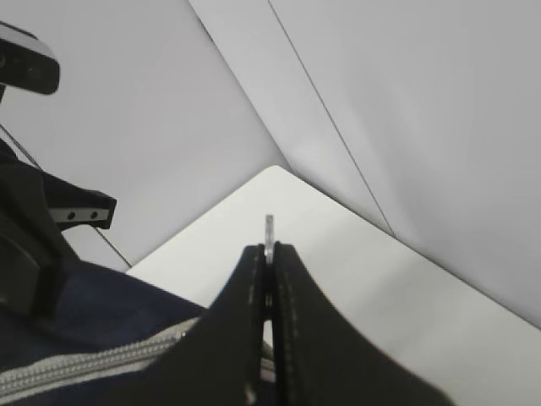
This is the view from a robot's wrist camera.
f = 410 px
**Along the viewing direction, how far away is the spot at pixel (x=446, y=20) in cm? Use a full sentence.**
The range from the camera to the spot at pixel (x=446, y=20) is 18 centimetres.

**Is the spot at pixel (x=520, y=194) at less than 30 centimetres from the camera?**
Yes.

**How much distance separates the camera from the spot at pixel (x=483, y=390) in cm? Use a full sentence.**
The spot at pixel (x=483, y=390) lies at roughly 26 centimetres from the camera.

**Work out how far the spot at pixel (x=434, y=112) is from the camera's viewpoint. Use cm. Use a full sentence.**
The depth at the spot at pixel (x=434, y=112) is 23 centimetres.

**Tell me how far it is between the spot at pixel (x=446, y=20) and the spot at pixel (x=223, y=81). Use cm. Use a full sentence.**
The estimated distance from the spot at pixel (x=223, y=81) to the spot at pixel (x=446, y=20) is 63 centimetres.

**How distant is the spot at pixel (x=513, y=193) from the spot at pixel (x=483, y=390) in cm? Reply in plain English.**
Straight-line distance, the spot at pixel (x=483, y=390) to the spot at pixel (x=513, y=193): 14 centimetres.

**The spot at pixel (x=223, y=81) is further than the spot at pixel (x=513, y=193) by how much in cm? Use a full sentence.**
Measured from the camera, the spot at pixel (x=223, y=81) sits behind the spot at pixel (x=513, y=193) by 56 centimetres.

